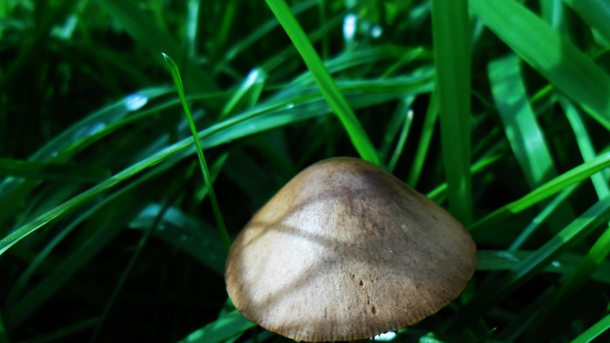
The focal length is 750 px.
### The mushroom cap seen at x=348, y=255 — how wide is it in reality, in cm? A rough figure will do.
3 cm

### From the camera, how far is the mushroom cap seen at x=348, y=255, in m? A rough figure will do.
0.10 m

